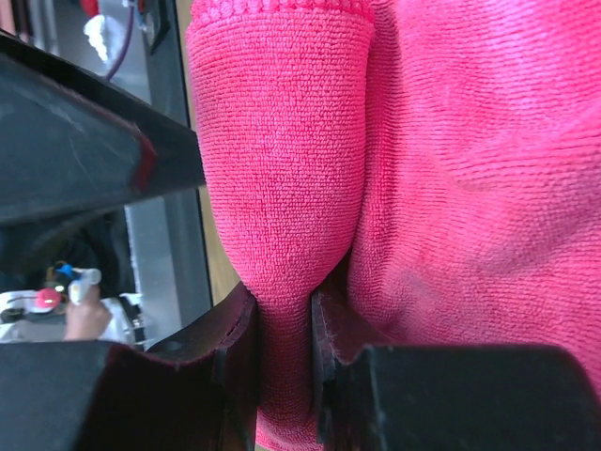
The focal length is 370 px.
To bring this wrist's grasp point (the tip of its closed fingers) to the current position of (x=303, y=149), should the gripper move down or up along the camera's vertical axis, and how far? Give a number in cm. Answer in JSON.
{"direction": "up", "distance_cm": 4.0}

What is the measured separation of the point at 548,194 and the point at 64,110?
9.5 cm

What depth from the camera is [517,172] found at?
0.076 meters

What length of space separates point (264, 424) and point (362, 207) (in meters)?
0.077

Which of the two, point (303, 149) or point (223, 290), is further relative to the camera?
point (223, 290)

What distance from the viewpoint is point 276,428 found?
0.118 meters

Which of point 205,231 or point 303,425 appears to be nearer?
point 303,425

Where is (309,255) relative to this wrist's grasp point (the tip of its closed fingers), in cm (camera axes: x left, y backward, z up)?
(-0.7, 4.2, 1.2)

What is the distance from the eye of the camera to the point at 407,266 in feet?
0.349

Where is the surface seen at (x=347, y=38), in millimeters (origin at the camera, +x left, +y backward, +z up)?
(-12, -93, 48)

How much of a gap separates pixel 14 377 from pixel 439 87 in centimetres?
9.6

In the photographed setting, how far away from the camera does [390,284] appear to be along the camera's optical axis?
0.370ft

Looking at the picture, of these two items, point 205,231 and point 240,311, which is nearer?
point 240,311

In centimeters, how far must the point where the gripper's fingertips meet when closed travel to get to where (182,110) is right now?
20.1

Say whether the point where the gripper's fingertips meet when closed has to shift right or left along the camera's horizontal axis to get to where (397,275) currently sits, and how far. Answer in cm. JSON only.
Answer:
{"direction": "right", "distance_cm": 3.3}

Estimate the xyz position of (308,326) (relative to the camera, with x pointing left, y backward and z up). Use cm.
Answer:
(-0.2, -11.6, -3.1)

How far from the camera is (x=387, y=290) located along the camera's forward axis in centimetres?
11.4

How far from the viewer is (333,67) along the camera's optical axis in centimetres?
9.3

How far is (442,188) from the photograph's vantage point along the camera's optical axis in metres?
0.095

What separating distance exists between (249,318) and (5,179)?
61mm

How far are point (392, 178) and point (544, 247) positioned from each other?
43 mm

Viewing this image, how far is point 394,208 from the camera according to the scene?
0.356ft

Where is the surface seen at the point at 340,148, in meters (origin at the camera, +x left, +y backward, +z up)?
(-0.010, -0.100, 0.021)

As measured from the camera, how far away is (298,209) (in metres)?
0.102

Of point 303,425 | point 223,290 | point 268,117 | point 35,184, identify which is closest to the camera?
point 35,184

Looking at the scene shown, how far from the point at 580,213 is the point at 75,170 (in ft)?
0.326

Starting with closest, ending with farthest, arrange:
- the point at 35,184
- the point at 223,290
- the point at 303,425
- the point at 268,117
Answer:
the point at 35,184
the point at 268,117
the point at 303,425
the point at 223,290
